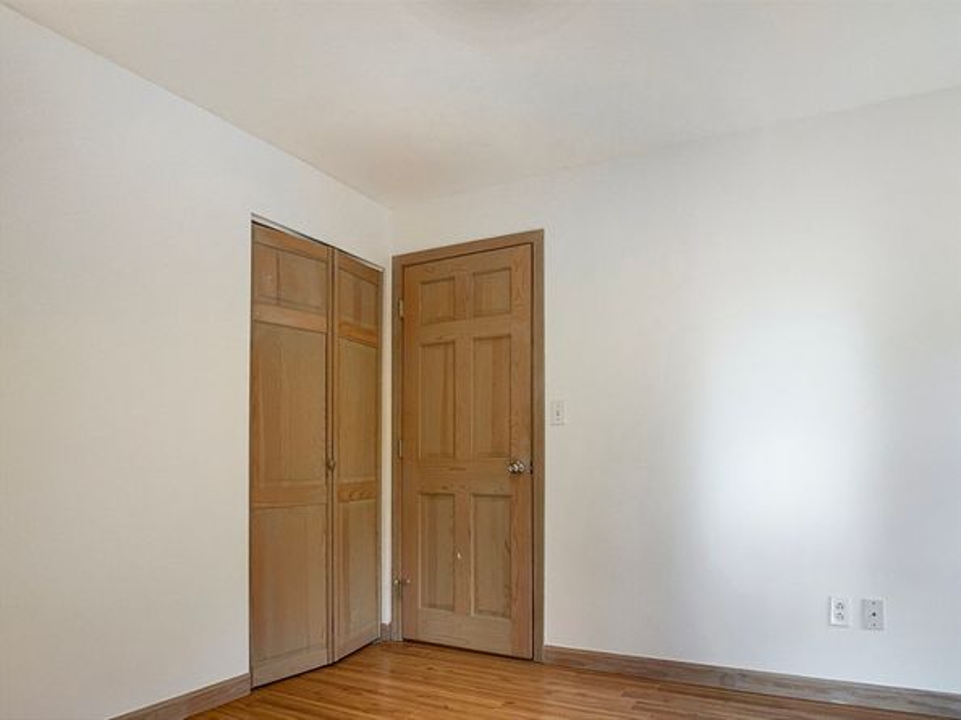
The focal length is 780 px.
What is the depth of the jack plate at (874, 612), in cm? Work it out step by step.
Edges: (872, 598), (872, 631)
Real span ≈ 12.9 cm
Span in the image = 631 − 598 = 33 px
Depth = focal length × real span ÷ span in the image = 780 × 12.9 ÷ 33 = 304.9 cm
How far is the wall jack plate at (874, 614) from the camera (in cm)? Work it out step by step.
Edges: (872, 598), (872, 631)
Real span ≈ 12.9 cm
Span in the image = 631 − 598 = 33 px
Depth = focal length × real span ÷ span in the image = 780 × 12.9 ÷ 33 = 304.9 cm
